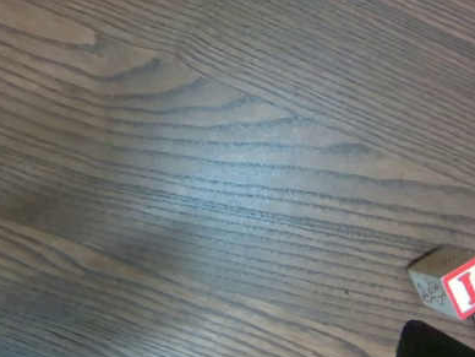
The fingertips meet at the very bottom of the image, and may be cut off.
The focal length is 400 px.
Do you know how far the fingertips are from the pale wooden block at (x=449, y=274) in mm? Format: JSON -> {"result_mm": 213}
